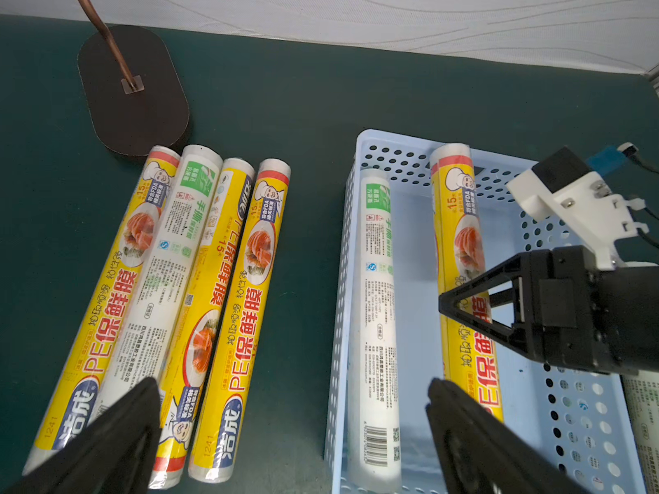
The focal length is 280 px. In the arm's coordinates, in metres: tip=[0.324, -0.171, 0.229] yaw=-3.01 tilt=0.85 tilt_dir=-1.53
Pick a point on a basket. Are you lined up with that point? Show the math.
Basket: at (564, 408)
Going straight down, the gripper lands at: (278, 369)
Gap right in the image: about 0.290 m
Gap up in the image: about -0.037 m
Image right, in the arm's axes = (cos(yaw), sin(yaw)) = (cos(-3.01), sin(-3.01)) = (-0.991, -0.131)
Image up, in the arm's axes = (-sin(yaw), cos(yaw)) = (0.131, -0.991)
Move = gap right * image right + gap up * image up = 0.290 * (-0.991, -0.131) + (-0.037) * (0.131, -0.991) = (-0.292, -0.001) m
New position = tip + move = (0.324, -0.171) + (-0.292, -0.001) = (0.032, -0.172) m
Distance to move = sqrt((-0.292)^2 + (-0.001)^2) = 0.292 m
Lined up (within 0.02 m)? 0.292 >= 0.02, so no
